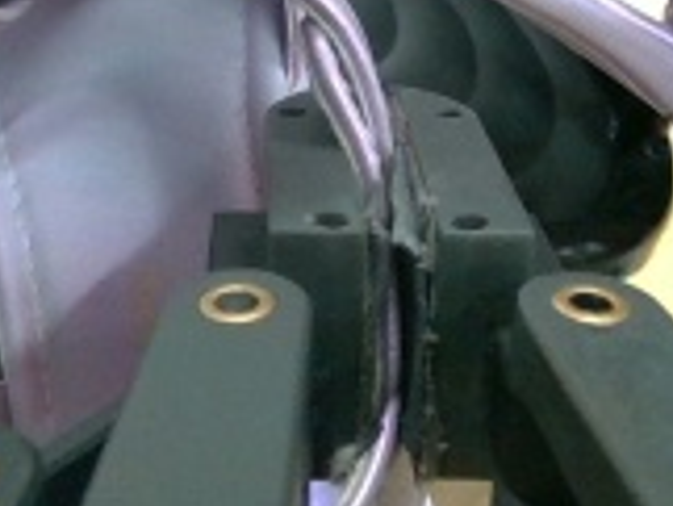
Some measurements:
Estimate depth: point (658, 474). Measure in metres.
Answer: Point (658, 474) sits about 0.060 m away.
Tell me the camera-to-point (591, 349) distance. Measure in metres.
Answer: Looks like 0.074 m.
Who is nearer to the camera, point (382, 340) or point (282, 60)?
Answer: Point (382, 340) is the nearer one.
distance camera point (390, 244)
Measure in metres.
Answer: Point (390, 244) sits about 0.094 m away.
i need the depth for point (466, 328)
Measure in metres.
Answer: Somewhere near 0.087 m.
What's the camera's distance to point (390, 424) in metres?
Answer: About 0.096 m.
